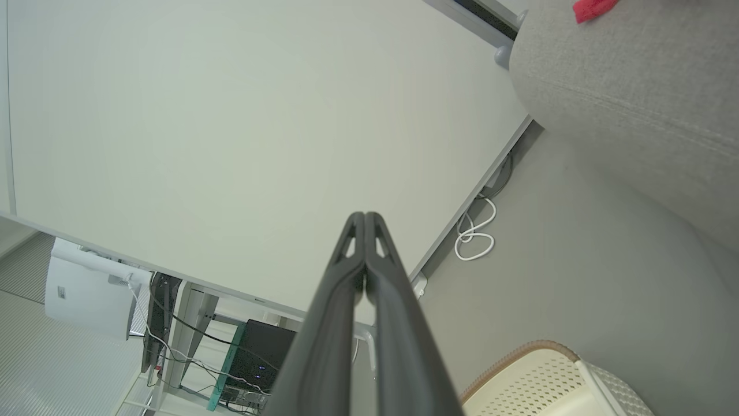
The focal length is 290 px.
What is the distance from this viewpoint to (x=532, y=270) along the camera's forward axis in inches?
24.40

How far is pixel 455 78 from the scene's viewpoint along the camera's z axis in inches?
25.63

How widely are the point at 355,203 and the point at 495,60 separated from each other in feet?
1.598

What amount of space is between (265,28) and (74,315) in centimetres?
130.9

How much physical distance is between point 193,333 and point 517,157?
1418 mm

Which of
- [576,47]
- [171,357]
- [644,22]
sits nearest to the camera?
[644,22]

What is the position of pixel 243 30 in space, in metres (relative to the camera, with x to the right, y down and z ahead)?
(-0.255, -0.368, 0.579)

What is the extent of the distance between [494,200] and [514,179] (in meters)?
0.080

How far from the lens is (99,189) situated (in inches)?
28.91

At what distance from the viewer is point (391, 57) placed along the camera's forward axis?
0.621m

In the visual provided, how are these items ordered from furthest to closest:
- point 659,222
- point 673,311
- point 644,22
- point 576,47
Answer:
1. point 659,222
2. point 673,311
3. point 576,47
4. point 644,22

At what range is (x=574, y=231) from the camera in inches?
22.18

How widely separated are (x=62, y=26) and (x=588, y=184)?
45.13 inches

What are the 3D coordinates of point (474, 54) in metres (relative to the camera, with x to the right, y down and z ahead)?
(0.244, -0.345, 0.627)

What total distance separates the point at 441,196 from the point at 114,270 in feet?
3.754

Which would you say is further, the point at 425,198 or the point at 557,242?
the point at 425,198

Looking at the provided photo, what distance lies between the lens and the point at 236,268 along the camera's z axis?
0.895 meters

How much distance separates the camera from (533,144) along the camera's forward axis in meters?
0.759

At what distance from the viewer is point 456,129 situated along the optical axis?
71.1 cm

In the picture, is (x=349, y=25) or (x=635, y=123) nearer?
(x=635, y=123)

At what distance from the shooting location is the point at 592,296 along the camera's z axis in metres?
0.486

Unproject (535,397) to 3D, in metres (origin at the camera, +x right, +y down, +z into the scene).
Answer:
(0.283, 0.318, 0.457)

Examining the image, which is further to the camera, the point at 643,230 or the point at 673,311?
the point at 643,230
